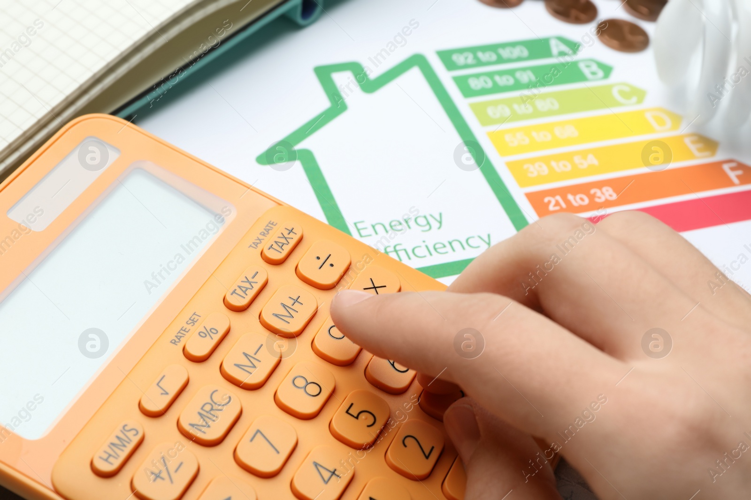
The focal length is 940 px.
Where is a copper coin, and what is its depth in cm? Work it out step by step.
Location: (623, 35)
Opposite edges: (597, 27), (649, 43)
Apparent size = sqrt((649 - 597)^2 + (43 - 27)^2) = 54 px
Real size: about 1.9 cm
Depth = focal length * real size / apparent size = 940 * 1.9 / 54 = 33.1 cm
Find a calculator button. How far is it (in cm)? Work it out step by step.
Location: (266, 446)
Opposite edges: (245, 469), (287, 423)
Apparent size = sqrt((287 - 245)^2 + (469 - 423)^2) = 62 px
Real size: about 1.5 cm
Depth = focal length * real size / apparent size = 940 * 1.5 / 62 = 22.7 cm
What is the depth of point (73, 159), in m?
0.251
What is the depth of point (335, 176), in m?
0.285
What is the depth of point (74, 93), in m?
0.267
